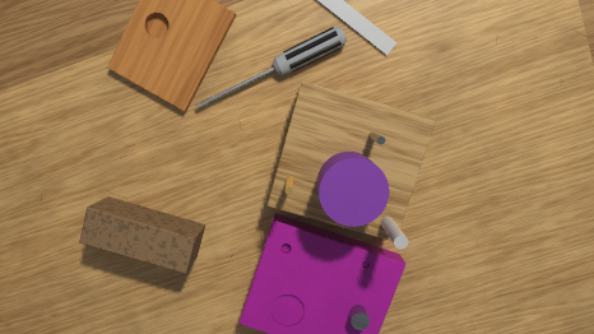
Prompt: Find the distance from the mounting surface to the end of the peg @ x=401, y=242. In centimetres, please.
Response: 6 cm.

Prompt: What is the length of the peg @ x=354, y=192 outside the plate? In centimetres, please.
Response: 4 cm.

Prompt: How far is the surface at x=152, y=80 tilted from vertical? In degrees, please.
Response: 90 deg.

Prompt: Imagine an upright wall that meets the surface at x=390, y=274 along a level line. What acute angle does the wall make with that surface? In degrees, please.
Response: 90 deg.

